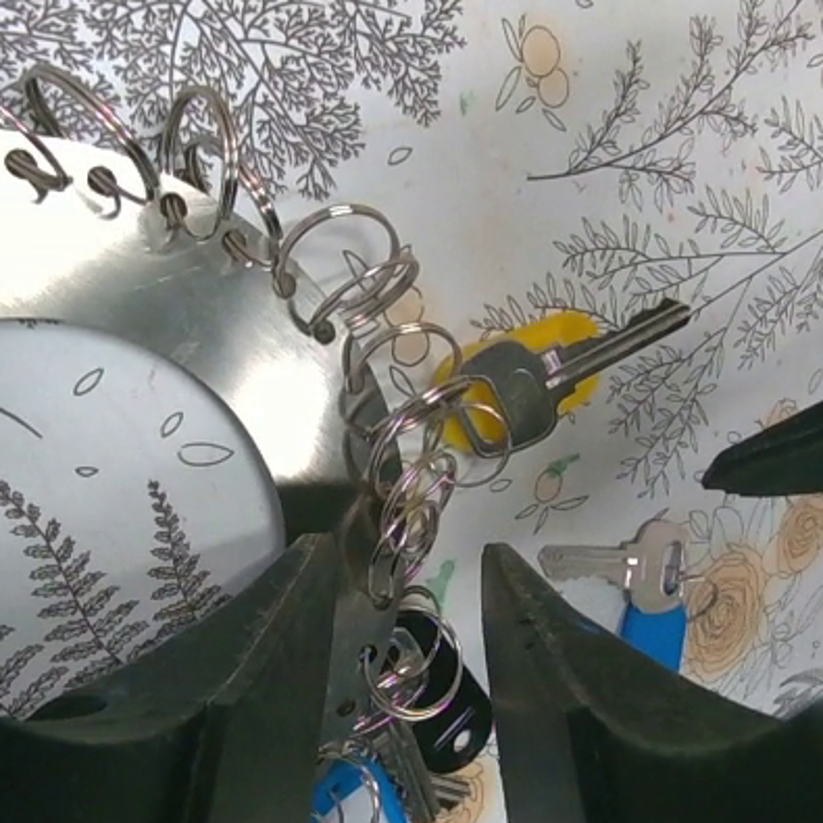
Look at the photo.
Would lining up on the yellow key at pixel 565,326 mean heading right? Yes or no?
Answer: Yes
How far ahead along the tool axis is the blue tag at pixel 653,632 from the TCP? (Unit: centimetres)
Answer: Along the gripper's pointing direction, the blue tag at pixel 653,632 lies ahead of the fingertips by 2.2 cm.
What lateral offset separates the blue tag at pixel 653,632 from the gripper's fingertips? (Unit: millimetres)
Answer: Laterally, the blue tag at pixel 653,632 lies away from the gripper tips by 65 mm right.
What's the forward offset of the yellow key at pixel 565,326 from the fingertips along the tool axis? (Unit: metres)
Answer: Only counting the approach direction, the yellow key at pixel 565,326 is forward of the fingertip plane by 0.057 m.
